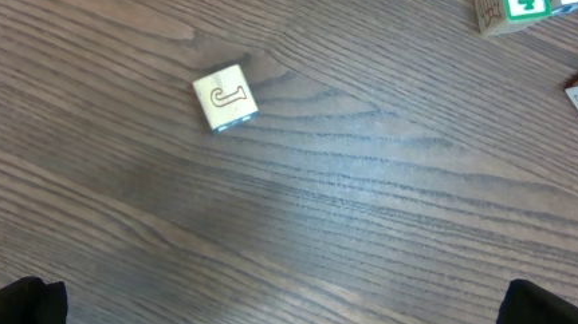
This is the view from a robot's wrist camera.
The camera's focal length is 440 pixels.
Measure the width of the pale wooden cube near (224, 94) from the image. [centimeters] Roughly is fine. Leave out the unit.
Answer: 3
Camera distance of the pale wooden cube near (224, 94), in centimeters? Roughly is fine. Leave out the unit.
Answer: 26
